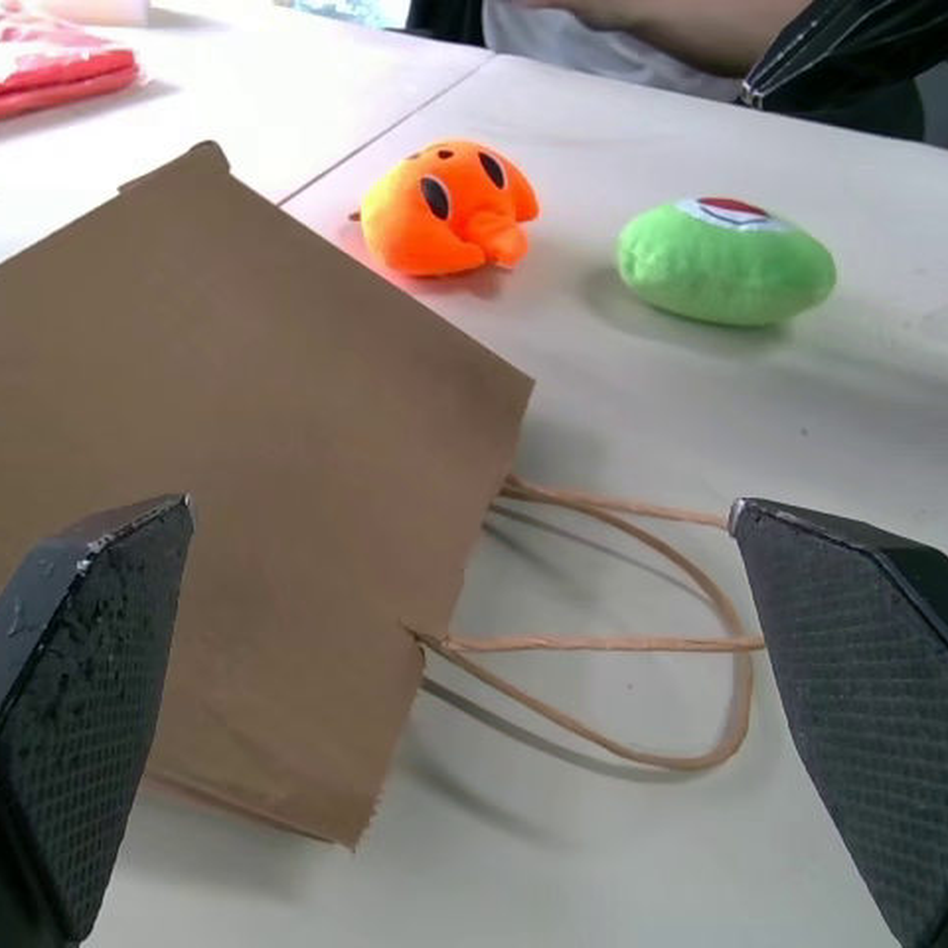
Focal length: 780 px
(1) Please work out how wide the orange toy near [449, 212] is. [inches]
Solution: 2.5 in.
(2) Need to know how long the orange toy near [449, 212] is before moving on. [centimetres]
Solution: 8.8 cm.
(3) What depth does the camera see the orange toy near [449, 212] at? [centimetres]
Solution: 36.4 cm.
